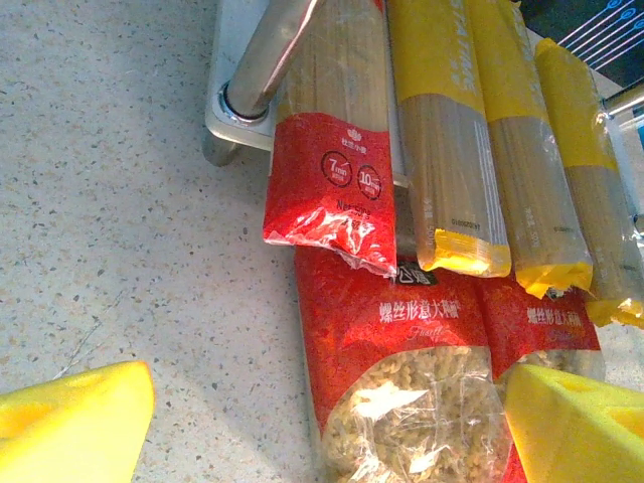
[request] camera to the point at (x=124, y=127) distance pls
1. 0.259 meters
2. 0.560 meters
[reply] 1
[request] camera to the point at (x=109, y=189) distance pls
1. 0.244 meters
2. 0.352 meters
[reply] 1
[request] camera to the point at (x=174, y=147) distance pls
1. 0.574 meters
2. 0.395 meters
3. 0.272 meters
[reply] 3
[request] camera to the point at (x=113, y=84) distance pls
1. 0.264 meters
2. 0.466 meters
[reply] 1
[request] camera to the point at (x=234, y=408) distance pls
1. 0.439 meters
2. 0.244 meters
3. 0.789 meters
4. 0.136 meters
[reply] 2
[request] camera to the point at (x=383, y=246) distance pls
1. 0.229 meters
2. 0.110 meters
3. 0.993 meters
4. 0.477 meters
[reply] 1
